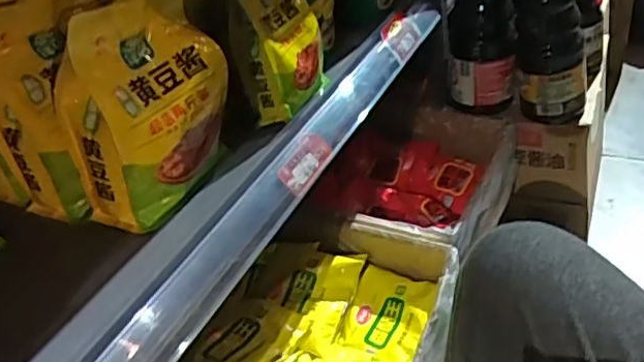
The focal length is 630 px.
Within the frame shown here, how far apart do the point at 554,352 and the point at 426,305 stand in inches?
14.47

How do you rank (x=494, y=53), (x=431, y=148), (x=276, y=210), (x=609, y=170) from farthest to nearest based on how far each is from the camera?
(x=609, y=170)
(x=431, y=148)
(x=494, y=53)
(x=276, y=210)

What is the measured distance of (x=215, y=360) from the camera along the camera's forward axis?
0.697m

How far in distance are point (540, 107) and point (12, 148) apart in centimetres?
71.1

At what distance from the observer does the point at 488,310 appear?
1.423ft

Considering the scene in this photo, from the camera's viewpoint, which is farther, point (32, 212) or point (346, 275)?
point (346, 275)

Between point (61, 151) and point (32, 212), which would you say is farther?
point (32, 212)

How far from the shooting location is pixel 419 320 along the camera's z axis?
0.746 meters

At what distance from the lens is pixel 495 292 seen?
42.8cm

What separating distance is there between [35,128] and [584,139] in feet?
2.535

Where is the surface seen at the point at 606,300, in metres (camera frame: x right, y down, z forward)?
(0.188, 0.079, 0.399)

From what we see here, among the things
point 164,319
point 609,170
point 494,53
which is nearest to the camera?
point 164,319

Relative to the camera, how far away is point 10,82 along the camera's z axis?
50.6cm

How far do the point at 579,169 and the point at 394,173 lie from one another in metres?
0.309

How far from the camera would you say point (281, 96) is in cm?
63.1

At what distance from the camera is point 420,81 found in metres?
1.068

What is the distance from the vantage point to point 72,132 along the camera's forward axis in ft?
1.677

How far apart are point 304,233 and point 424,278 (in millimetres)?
170

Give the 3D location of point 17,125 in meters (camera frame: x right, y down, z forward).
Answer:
(-0.242, -0.045, 0.532)

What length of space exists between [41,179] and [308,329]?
0.335 m

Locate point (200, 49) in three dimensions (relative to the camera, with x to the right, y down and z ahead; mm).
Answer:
(-101, -111, 539)

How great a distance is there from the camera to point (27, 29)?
50.9 centimetres
